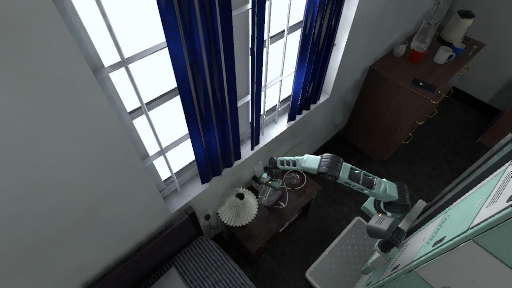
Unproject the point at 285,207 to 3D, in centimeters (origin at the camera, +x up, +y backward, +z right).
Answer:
(-38.5, -171.9, 17.9)

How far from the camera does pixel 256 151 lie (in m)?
1.587

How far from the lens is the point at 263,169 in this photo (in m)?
1.774

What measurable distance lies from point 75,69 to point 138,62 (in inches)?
10.32

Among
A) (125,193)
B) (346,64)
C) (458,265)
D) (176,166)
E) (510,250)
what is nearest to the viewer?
(510,250)

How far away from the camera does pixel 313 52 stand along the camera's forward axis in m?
1.378

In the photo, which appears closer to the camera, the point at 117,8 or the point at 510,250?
the point at 510,250

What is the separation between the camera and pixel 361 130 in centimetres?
240.6

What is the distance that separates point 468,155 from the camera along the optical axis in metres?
2.525

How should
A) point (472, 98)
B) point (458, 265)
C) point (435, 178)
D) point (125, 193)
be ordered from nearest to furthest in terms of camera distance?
point (458, 265) → point (125, 193) → point (435, 178) → point (472, 98)

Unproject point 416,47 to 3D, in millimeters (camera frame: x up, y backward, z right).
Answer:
(677, -1990, 1127)

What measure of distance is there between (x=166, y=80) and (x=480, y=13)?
2784 mm

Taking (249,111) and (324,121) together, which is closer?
(249,111)

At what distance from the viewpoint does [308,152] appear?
7.496 feet

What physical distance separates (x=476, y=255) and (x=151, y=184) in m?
1.031

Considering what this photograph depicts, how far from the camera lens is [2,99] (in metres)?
0.581

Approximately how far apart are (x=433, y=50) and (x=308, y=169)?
157.0 centimetres

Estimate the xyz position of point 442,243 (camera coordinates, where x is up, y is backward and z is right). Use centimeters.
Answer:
(-26.9, -76.7, 50.4)

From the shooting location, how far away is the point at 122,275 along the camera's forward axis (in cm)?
129.5

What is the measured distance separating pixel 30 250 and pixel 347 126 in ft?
7.454

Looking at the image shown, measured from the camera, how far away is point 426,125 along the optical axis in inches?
107.42

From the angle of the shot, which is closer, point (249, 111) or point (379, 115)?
point (249, 111)

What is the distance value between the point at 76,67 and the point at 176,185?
0.797 metres
